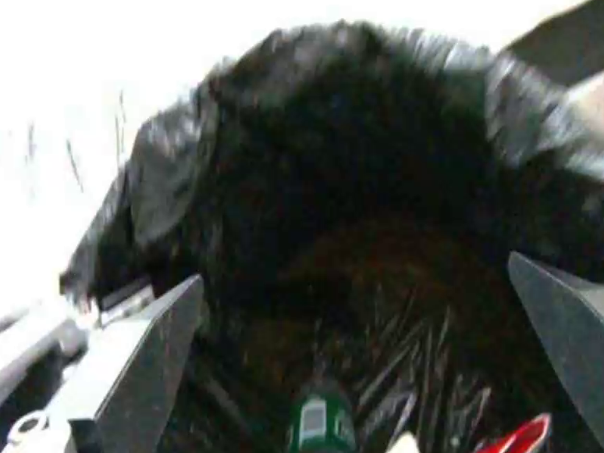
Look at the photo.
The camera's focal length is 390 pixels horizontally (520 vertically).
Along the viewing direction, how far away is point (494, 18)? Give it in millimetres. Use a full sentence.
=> Point (494, 18) sits 579 mm from the camera.
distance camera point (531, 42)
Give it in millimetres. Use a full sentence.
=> Looking through the camera, point (531, 42) is about 661 mm away.
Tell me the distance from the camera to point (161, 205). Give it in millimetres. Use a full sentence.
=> From the viewpoint of this photo, point (161, 205) is 196 mm away.
